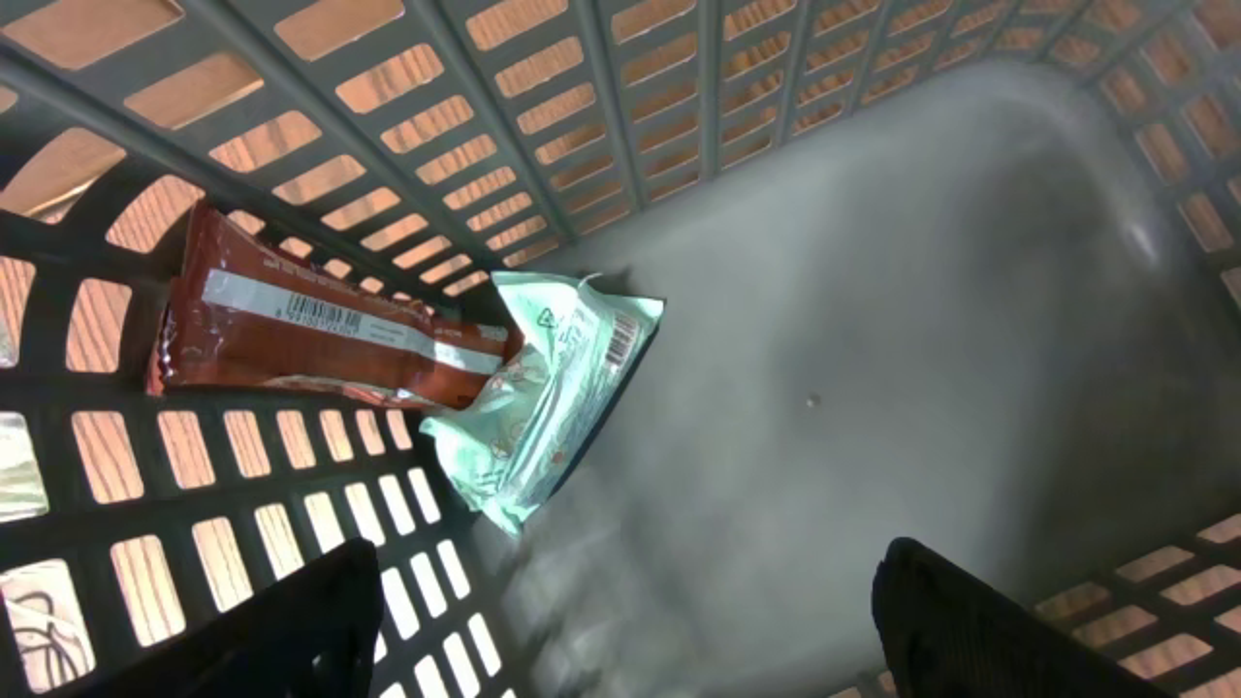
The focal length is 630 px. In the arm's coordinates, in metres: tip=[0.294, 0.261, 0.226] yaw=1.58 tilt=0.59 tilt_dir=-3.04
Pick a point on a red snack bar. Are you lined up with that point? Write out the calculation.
Red snack bar: pixel (274, 326)
Spot straight below the gripper: (648, 476)
Offset right in the image ≈ -0.110 m
Offset up in the image ≈ 0.051 m
Image right, in the arm's axes = (cos(yaw), sin(yaw)) = (cos(1.58), sin(1.58)) = (-0.009, 1.000)
Image up, in the arm's axes = (-sin(yaw), cos(yaw)) = (-1.000, -0.009)
Move = offset right × image right + offset up × image up = -0.110 × (-0.009, 1.000) + 0.051 × (-1.000, -0.009) = (-0.050, -0.110) m
Target = tip + move = (0.294, 0.261) + (-0.050, -0.110) = (0.244, 0.151) m
Distance to move = √((-0.050)² + (-0.110)²) = 0.121 m
Lined up (within 0.02 m)? 0.121 ≥ 0.02, so no
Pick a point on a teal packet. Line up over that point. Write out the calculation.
Teal packet: pixel (510, 443)
Spot straight below the gripper: (648, 476)
Offset right in the image ≈ -0.057 m
Offset up in the image ≈ 0.016 m
Image right, in the arm's axes = (cos(yaw), sin(yaw)) = (cos(1.58), sin(1.58)) = (-0.009, 1.000)
Image up, in the arm's axes = (-sin(yaw), cos(yaw)) = (-1.000, -0.009)
Move = offset right × image right + offset up × image up = -0.057 × (-0.009, 1.000) + 0.016 × (-1.000, -0.009) = (-0.015, -0.057) m
Target = tip + move = (0.294, 0.261) + (-0.015, -0.057) = (0.279, 0.204) m
Distance to move = √((-0.015)² + (-0.057)²) = 0.059 m
Lined up before moving (within 0.02 m)? 0.059 ≥ 0.02, so no
